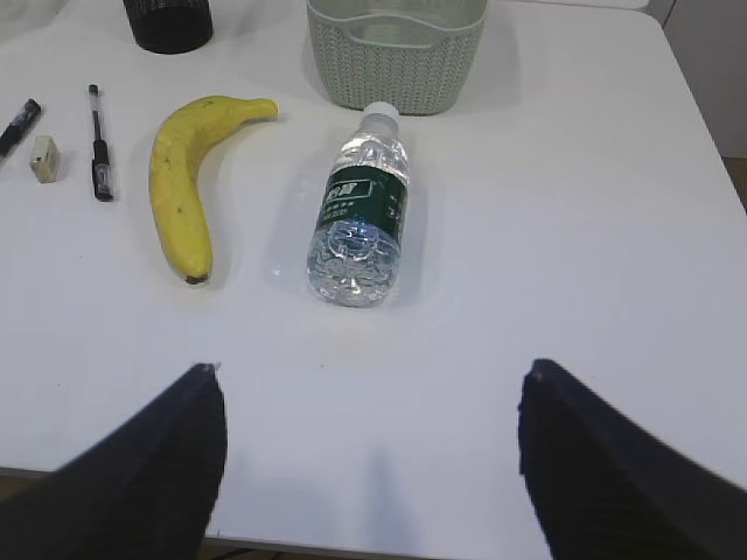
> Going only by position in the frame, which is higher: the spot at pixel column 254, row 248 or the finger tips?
The spot at pixel column 254, row 248
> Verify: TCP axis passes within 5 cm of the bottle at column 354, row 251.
No
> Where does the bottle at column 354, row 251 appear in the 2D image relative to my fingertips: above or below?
Above
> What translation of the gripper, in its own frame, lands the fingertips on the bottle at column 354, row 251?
Left: 0.6 cm, then down: 7.0 cm, then forward: 22.5 cm
